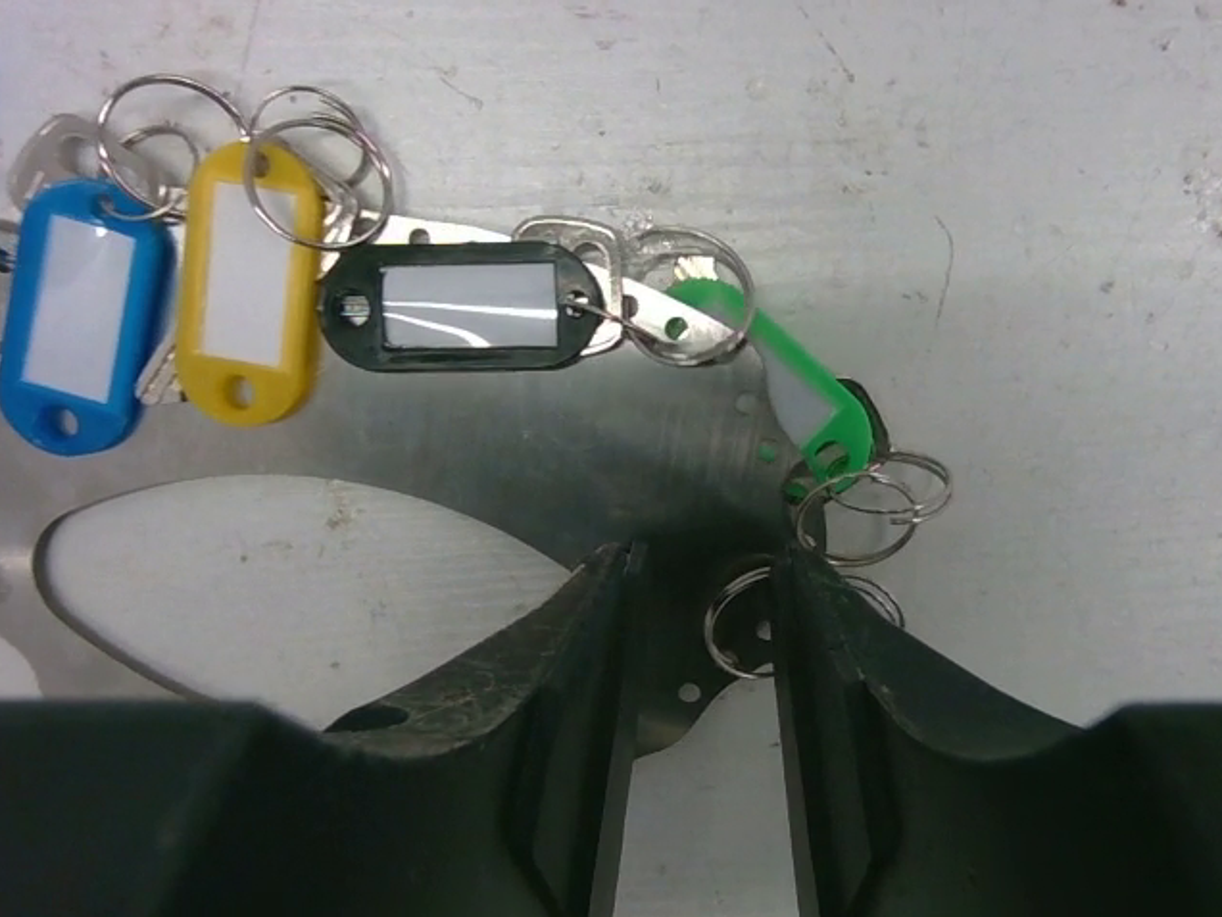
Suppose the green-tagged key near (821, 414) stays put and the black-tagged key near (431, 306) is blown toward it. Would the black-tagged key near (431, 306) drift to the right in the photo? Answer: yes
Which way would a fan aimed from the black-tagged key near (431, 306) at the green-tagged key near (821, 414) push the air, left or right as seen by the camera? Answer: right
